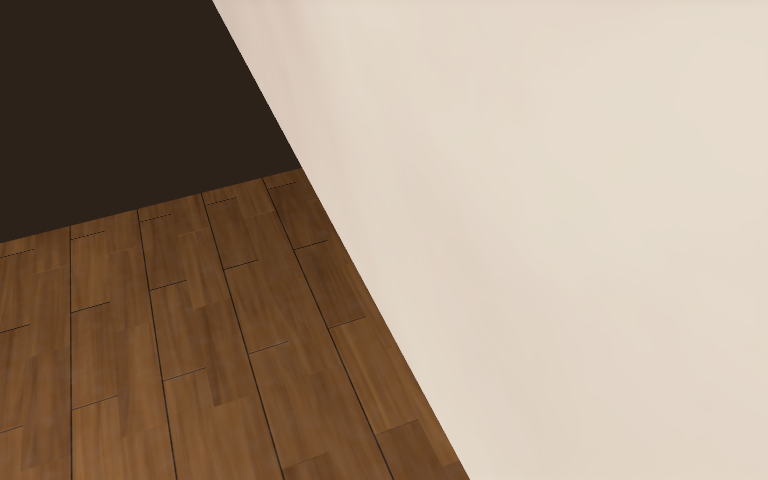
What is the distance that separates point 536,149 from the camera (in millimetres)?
131

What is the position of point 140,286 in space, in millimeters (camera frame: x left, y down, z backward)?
(723, 138, -1906)

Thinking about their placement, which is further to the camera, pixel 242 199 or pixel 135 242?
pixel 242 199

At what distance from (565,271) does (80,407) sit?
5.553 ft

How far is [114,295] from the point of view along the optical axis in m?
1.88

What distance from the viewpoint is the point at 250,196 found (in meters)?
2.23

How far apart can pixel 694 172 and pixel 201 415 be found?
1.59 m

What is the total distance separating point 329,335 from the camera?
1716mm

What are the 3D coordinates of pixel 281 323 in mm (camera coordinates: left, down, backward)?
(281, 229, -1759)

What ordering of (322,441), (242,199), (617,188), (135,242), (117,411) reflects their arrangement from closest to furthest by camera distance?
(617,188) → (322,441) → (117,411) → (135,242) → (242,199)

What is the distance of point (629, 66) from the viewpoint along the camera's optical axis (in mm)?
98

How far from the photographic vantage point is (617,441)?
0.13 meters

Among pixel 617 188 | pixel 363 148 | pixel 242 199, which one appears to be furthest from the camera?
pixel 242 199

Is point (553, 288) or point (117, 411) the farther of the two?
point (117, 411)

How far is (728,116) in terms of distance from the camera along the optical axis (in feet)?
0.27

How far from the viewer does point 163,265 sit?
6.478 ft

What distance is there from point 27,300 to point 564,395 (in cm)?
205.5

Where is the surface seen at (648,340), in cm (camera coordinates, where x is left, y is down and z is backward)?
(-4.6, 1.8, -11.3)

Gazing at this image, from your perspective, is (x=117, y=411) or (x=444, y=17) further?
(x=117, y=411)

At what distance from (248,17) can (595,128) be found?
403mm

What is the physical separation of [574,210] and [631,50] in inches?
1.39

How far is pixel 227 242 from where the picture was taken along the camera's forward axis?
80.49 inches
